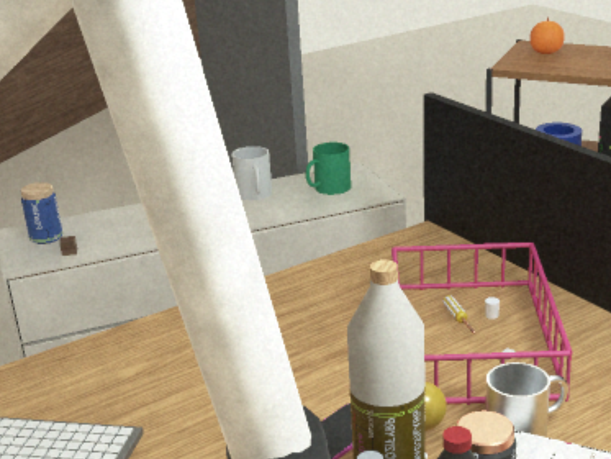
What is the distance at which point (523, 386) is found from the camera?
4.399ft

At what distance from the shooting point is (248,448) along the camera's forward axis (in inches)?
37.40

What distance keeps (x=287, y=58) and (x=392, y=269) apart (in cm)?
141.2

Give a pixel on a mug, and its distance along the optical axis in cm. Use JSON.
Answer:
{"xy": [528, 407], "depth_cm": 126.5}

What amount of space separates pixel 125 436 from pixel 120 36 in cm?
71.8

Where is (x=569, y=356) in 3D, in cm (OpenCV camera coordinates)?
(35.8, 17.2, 135.7)

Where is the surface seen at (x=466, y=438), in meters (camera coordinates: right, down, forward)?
(0.165, 0.215, 1.033)

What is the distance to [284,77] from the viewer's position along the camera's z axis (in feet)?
8.124

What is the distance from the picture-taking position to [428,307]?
1655 millimetres

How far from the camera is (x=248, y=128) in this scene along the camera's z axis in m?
2.712

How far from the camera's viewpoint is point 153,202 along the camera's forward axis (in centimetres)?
84.8

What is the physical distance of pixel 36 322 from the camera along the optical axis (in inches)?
81.81

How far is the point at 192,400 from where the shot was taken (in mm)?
1452
